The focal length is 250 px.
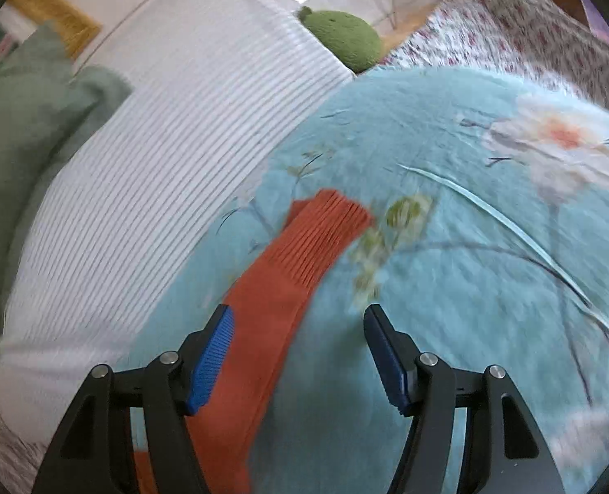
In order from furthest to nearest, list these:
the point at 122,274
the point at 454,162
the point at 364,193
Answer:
the point at 122,274 → the point at 364,193 → the point at 454,162

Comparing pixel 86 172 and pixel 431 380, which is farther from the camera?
pixel 86 172

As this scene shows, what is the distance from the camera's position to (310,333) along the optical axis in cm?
13.4

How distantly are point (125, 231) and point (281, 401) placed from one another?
0.940ft

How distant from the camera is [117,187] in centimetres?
24.9

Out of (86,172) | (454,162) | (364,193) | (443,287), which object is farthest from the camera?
(86,172)

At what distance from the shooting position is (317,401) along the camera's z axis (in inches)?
4.35

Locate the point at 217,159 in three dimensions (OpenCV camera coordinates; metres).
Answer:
(-0.108, -0.108, 0.287)

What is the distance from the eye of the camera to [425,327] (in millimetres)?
100

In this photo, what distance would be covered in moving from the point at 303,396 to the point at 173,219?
26.7cm

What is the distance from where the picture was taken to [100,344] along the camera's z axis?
11.72 inches

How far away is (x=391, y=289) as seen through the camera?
0.12 meters

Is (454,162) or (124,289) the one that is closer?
(454,162)

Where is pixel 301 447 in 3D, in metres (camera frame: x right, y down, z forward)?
(-0.001, 0.104, 0.100)

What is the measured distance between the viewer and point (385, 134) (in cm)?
18.3

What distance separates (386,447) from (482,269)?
90mm

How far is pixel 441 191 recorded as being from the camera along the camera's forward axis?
12.7cm

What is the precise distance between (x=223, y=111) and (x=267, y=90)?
64mm

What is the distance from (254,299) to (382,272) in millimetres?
77

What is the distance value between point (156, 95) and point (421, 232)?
1.075ft

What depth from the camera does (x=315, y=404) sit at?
4.36 inches

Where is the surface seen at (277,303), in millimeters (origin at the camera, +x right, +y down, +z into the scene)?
(-16, 33, 146)

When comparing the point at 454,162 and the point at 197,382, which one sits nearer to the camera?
the point at 197,382
